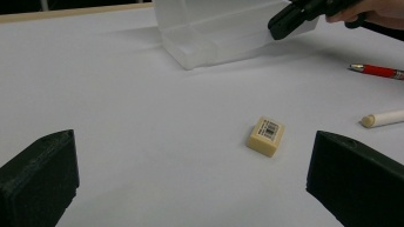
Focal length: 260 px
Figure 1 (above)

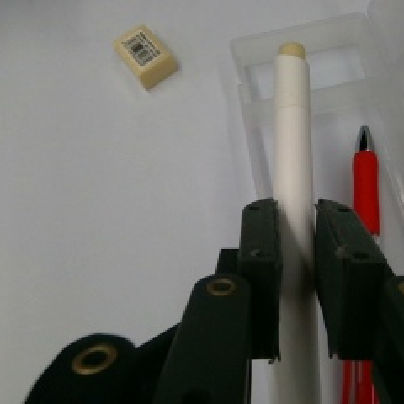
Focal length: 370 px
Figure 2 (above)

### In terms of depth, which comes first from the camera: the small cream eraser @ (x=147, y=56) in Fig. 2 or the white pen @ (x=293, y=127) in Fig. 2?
The white pen, by the look of it.

